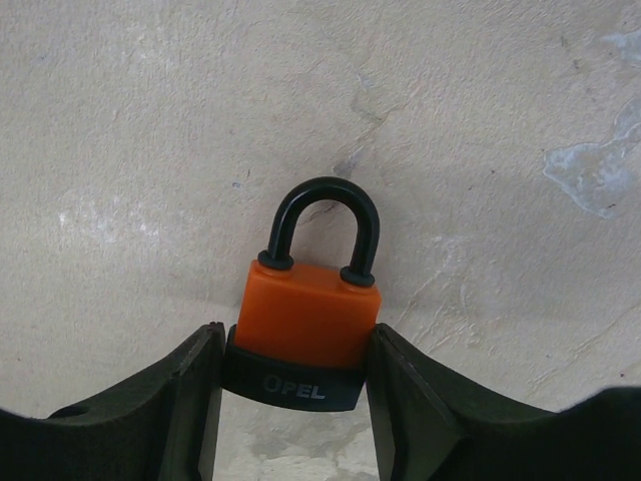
Depth reading at pixel column 595, row 130?
A: 0.140 m B: 0.064 m C: 0.029 m D: 0.013 m
A: 0.140 m
depth of pixel column 120, row 279
A: 0.817 m B: 0.162 m C: 0.476 m D: 0.277 m
B: 0.162 m
Please tell me the depth of pixel column 160, row 349 as seen from the camera.
A: 0.174 m B: 0.091 m
A: 0.174 m
Checking: how far is pixel column 172, row 192 from my camera right now?
A: 0.148 m B: 0.085 m C: 0.456 m D: 0.260 m
A: 0.148 m
Between pixel column 120, row 279 and pixel column 160, row 349, how far is it?
A: 0.118 m B: 0.034 m C: 0.078 m D: 0.051 m
B: 0.034 m
Say whether pixel column 49, row 135 is located less than 0.06 m from the camera that shot this.
A: Yes B: No
B: No
If you stretched a string from pixel column 595, row 130 straight to pixel column 592, row 317, how long would it be?
A: 0.038 m B: 0.070 m
B: 0.070 m
